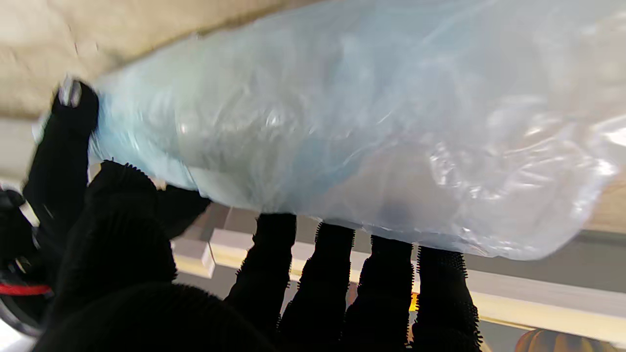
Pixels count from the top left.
* **estimated depth of the spot at pixel <147, 50>:** 17.3 cm
* **estimated depth of the spot at pixel <569, 319>:** 34.7 cm
* **depth of the spot at pixel <547, 263>:** 38.1 cm
* **camera-to-spot at pixel <502, 263> distance:** 40.0 cm
* **the spot at pixel <600, 249> camera depth:** 36.8 cm
